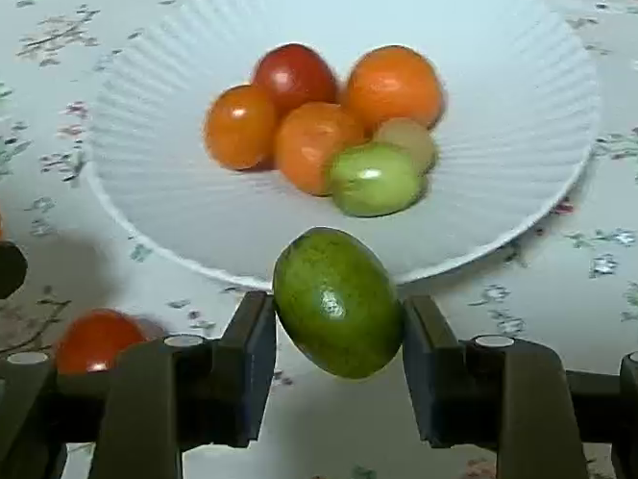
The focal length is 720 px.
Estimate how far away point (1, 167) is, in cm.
32.8
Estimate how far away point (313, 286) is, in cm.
13.5
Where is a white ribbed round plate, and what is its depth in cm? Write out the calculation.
Pixel: (488, 60)
Edges: (87, 123), (599, 123)
Apparent size = 599 - 87 = 512 px
Physical size ≈ 20.4 cm
Depth = focal length * physical size / apparent size = 720 * 20.4 / 512 = 28.7 cm
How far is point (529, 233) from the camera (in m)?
0.276
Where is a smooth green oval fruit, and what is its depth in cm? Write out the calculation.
Pixel: (339, 302)
Edges: (295, 240), (381, 369)
Apparent size = sqrt((381 - 295)^2 + (369 - 240)^2) = 155 px
Physical size ≈ 3.1 cm
Depth = focal length * physical size / apparent size = 720 * 3.1 / 155 = 14.4 cm
